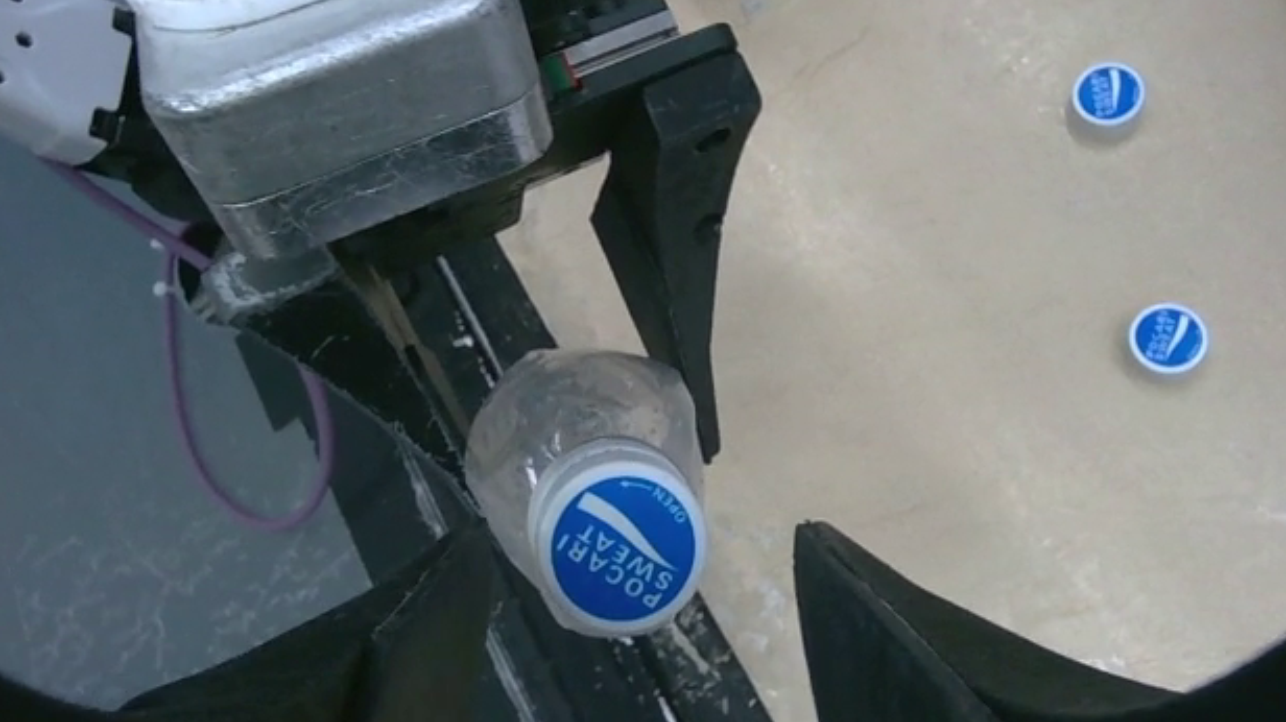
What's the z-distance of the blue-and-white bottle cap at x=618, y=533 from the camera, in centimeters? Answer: 15.3 centimeters
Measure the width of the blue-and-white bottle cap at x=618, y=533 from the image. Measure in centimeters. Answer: 2.8 centimeters
